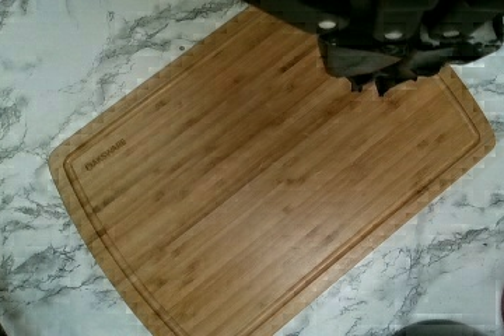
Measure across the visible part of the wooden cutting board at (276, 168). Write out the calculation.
Physical size ≈ 29.5 cm
Edges: (189, 50), (350, 268)
Size in pixels = √((350 − 189)² + (268 − 50)²) = 271 px
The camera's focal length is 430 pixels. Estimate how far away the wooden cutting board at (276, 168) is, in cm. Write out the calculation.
Depth = focal length × physical size ÷ size in pixels = 430 × 29.5 ÷ 271 = 46.8 cm
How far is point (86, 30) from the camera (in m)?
0.510
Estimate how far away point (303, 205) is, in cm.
45.0
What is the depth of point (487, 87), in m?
0.485
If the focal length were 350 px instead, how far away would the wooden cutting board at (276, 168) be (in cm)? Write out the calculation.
Depth = focal length × physical size ÷ size in pixels = 350 × 29.5 ÷ 271 = 38.1 cm
